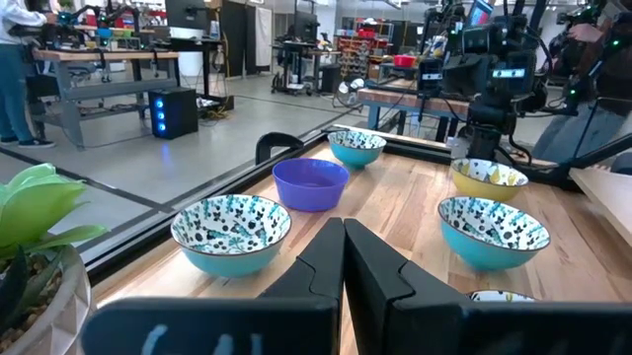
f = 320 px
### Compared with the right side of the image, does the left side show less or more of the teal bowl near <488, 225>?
Less

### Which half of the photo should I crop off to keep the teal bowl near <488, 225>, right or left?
Left

